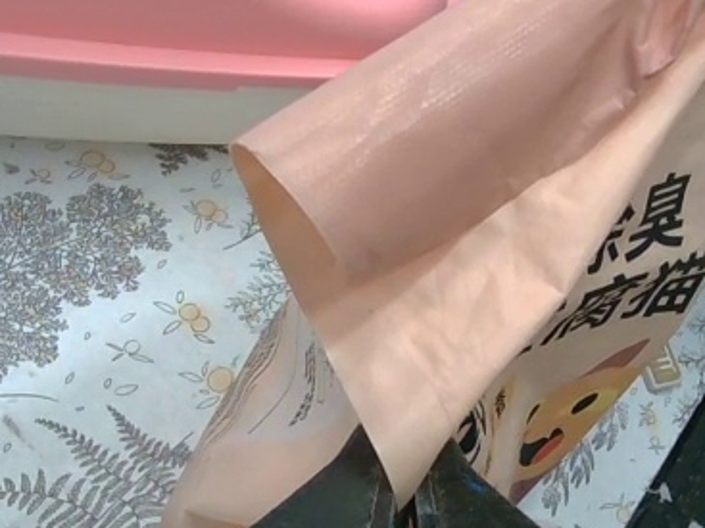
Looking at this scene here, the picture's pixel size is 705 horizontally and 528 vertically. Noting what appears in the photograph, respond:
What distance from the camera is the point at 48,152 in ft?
1.270

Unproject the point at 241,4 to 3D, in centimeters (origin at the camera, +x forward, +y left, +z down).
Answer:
(32.7, 4.5, -10.7)

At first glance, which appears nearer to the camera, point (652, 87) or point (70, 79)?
point (652, 87)

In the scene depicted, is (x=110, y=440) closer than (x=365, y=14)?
Yes

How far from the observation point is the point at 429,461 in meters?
0.102

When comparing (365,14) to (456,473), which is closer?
(456,473)

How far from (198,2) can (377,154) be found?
25.1 centimetres

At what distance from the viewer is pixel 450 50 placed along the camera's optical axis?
101 millimetres

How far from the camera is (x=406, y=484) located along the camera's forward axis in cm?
9.8

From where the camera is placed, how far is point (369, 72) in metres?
0.102

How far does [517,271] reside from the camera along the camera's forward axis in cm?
10.7

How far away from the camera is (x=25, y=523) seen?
0.296 m

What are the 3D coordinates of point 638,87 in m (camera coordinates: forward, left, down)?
(0.112, -0.043, -0.026)

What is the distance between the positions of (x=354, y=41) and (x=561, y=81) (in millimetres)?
265

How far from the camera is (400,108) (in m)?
0.098

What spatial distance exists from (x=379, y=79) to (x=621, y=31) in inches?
1.45

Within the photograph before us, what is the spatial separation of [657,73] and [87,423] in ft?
0.918

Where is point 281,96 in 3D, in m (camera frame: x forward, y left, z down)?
(0.363, 0.032, -0.077)

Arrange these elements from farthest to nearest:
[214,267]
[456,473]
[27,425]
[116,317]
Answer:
[214,267]
[116,317]
[27,425]
[456,473]

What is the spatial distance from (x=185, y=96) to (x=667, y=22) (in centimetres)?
27.3

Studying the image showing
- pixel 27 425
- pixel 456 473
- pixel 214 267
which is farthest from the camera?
pixel 214 267

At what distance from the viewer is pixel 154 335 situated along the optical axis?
13.88 inches

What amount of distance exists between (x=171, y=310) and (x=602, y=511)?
0.238m
